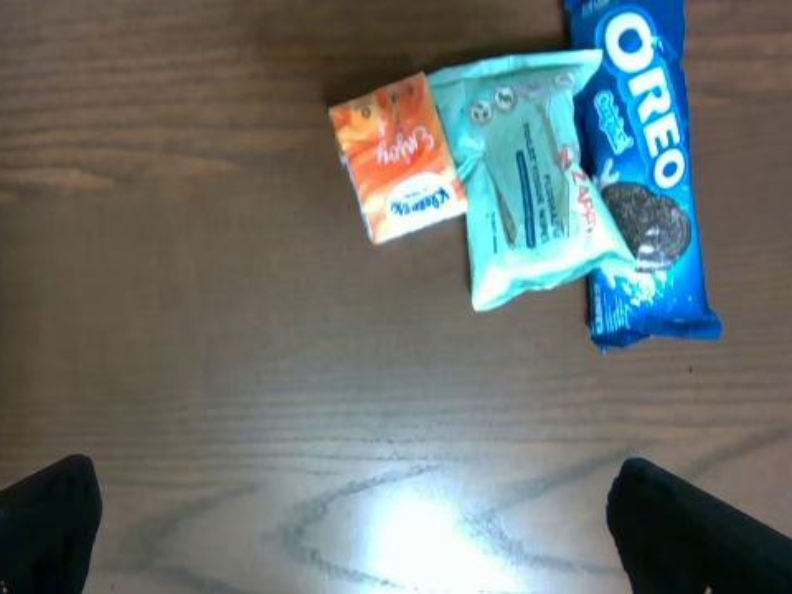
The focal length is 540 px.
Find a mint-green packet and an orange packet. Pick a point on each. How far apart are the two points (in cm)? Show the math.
Mint-green packet: pixel (542, 230), depth ~ 25.8 cm
Orange packet: pixel (396, 155), depth ~ 27.1 cm
Gap across the image ~ 7.9 cm
Depth gap = 27.1 - 25.8 = 1.3 cm
Distance = sqrt(gap across the image**2 + depth gap**2) = sqrt(7.9**2 + 1.3**2) = 8.0 cm
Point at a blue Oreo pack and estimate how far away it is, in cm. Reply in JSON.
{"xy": [649, 302], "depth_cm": 26.6}
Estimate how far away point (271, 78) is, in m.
0.305
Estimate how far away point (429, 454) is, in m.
0.305
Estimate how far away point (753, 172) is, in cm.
29.0
